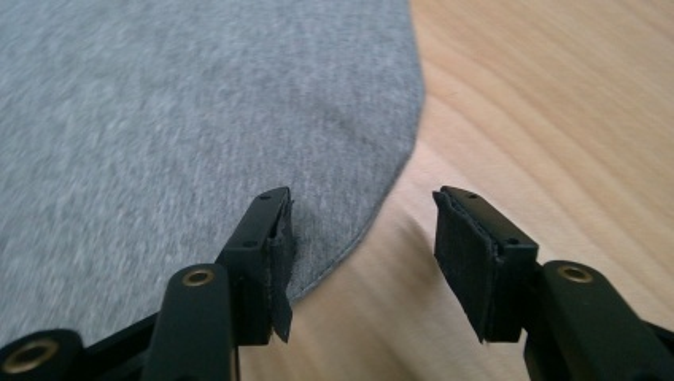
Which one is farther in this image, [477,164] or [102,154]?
[477,164]

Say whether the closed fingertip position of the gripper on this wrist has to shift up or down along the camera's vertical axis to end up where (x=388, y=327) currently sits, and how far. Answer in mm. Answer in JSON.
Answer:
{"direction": "down", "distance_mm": 37}

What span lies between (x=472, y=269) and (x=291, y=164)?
0.057 m

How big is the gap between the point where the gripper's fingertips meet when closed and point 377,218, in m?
0.008

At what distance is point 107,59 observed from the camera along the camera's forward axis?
0.124 meters

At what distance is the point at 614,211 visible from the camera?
0.400 feet

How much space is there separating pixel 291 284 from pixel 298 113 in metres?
0.054

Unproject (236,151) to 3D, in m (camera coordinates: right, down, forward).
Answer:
(-0.030, -0.012, 0.105)

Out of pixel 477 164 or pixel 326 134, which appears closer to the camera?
pixel 326 134

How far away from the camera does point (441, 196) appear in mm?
92

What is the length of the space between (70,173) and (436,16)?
0.147 meters

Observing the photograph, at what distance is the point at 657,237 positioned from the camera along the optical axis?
0.392 ft

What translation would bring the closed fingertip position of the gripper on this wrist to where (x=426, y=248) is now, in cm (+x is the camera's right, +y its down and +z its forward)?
(2.2, 1.3, 0.6)

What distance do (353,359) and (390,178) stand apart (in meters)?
0.058

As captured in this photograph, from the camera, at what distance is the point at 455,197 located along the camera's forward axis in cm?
8.7

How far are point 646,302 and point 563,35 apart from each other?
108 mm

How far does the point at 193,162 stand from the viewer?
102 millimetres

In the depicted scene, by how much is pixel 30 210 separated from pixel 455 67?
15.1cm

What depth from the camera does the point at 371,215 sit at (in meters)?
0.114

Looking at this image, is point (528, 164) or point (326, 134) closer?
point (326, 134)

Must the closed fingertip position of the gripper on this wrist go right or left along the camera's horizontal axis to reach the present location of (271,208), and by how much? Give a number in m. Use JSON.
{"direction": "left", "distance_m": 0.025}

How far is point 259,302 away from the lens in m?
0.069

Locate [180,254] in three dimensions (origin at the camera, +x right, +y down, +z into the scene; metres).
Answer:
(-0.042, 0.018, 0.093)

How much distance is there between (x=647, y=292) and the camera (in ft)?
0.375

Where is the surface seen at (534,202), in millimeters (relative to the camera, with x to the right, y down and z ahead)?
(71, 4, 123)
